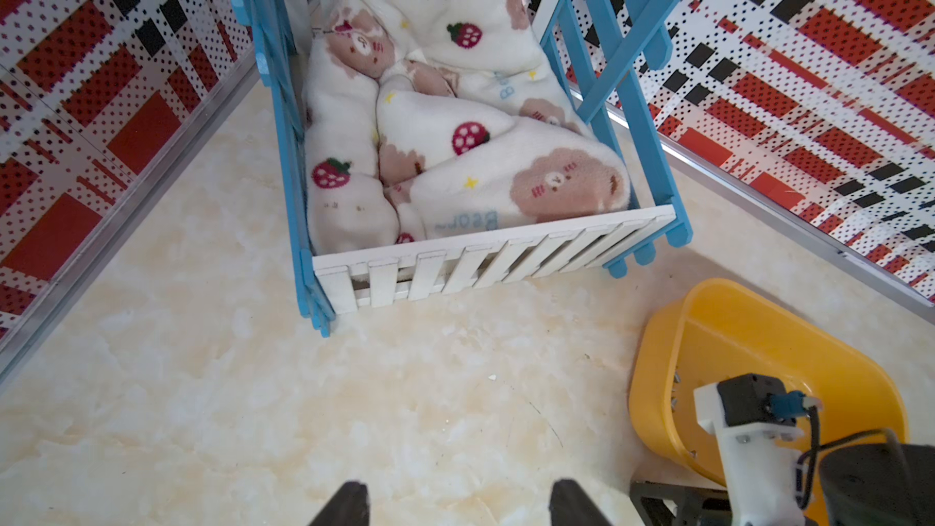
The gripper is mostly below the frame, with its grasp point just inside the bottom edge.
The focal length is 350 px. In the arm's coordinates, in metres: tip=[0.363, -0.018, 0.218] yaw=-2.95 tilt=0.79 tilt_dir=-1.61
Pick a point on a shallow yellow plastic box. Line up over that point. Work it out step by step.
Shallow yellow plastic box: at (724, 333)
Spot straight below the gripper: (400, 444)
Error right in the picture ≈ 0.332 m
Error up in the picture ≈ 0.100 m
Picture right, in the arm's axes = (cos(yaw), sin(yaw)) = (cos(-2.95), sin(-2.95)) = (-0.982, -0.190)
Picture up, in the arm's axes = (-sin(yaw), cos(yaw)) = (0.190, -0.982)
Move = error right × picture right + error up × picture up = 0.332 × (-0.982, -0.190) + 0.100 × (0.190, -0.982) = (-0.307, -0.161) m
Target = tip + move = (0.363, -0.018) + (-0.307, -0.161) = (0.056, -0.179) m
Length of the move = √((-0.307)² + (-0.161)²) = 0.347 m
Already lined up (within 0.02 m)? 0.347 ≥ 0.02, so no
